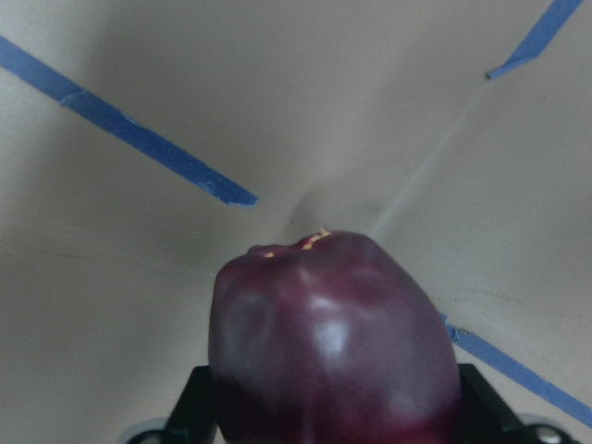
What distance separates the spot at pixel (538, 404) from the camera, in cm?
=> 23.5
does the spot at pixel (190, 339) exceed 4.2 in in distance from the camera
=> yes
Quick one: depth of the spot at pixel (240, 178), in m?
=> 0.181
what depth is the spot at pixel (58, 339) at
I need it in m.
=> 0.199
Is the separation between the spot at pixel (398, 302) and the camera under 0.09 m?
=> no
